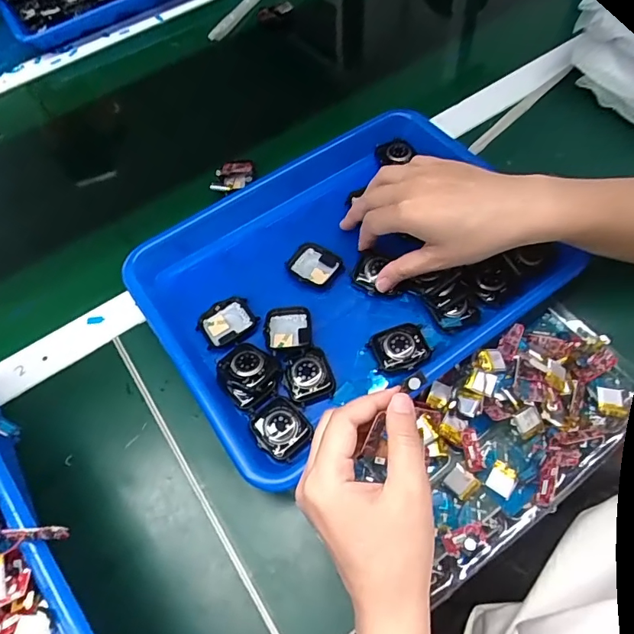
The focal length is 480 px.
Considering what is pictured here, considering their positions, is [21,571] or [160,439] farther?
[160,439]

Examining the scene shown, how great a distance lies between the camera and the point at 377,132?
0.476 metres

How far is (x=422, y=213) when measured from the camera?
351mm

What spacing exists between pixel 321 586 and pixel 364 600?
9.2 cm

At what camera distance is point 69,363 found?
0.424 meters

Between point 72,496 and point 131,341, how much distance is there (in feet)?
0.429

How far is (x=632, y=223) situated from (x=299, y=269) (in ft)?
0.823

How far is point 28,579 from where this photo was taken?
251 mm

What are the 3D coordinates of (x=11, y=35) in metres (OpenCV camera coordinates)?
(-0.415, -0.383, 0.658)

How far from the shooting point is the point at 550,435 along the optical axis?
352 millimetres

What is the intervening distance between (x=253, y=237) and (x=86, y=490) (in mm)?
254

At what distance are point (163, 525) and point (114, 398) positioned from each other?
0.112 m

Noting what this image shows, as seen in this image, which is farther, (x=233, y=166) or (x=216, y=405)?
(x=233, y=166)

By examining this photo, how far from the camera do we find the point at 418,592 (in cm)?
24.8

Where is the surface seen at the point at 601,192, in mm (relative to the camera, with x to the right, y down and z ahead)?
(201, -88, 341)

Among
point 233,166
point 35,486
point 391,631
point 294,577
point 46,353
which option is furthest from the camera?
point 233,166

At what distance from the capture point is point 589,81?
0.481 m

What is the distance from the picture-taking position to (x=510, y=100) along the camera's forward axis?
0.537 metres

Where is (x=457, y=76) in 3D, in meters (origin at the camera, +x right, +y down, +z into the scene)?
(0.322, -0.553, 1.110)

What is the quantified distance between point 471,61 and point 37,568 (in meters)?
1.160

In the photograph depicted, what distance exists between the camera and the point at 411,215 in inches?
13.93

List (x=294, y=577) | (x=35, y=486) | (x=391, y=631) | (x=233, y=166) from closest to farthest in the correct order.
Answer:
(x=391, y=631)
(x=294, y=577)
(x=35, y=486)
(x=233, y=166)
